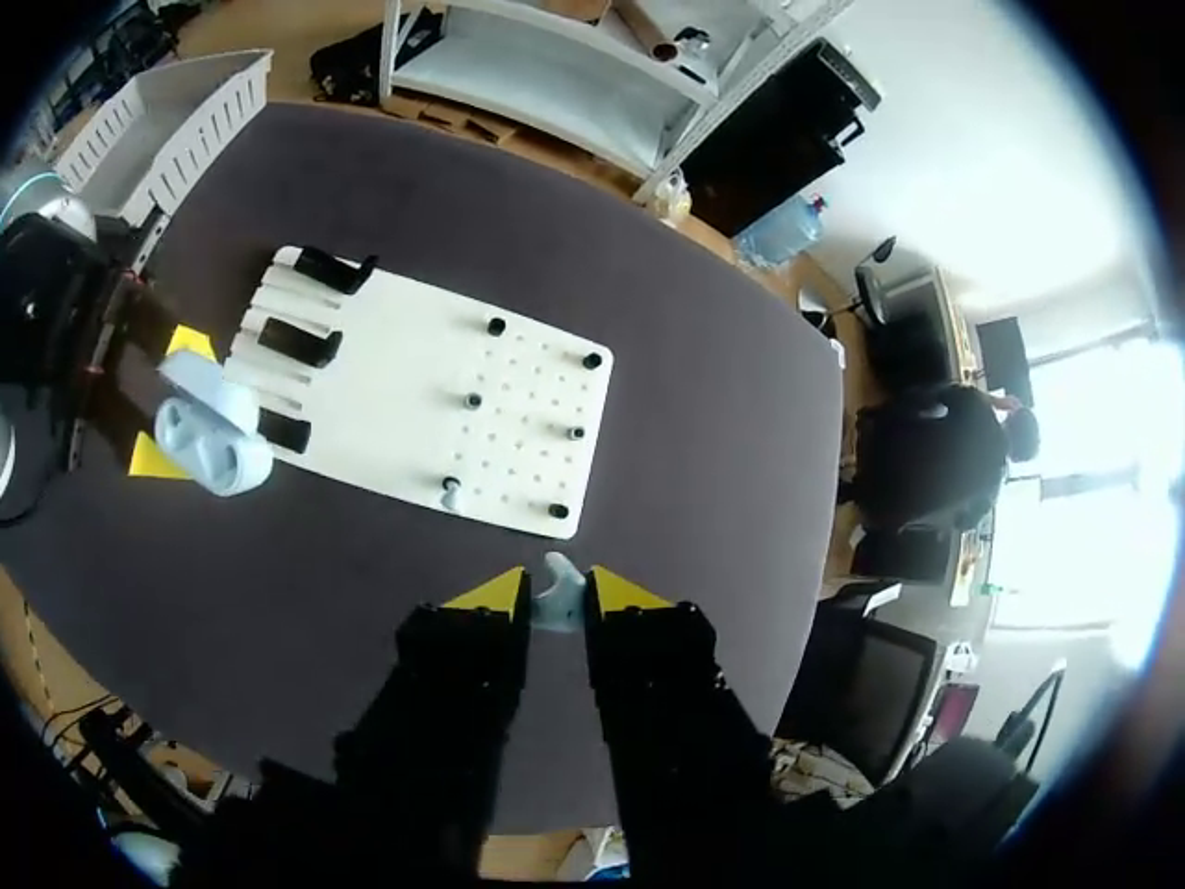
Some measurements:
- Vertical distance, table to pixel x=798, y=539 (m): 0.00
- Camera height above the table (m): 0.28
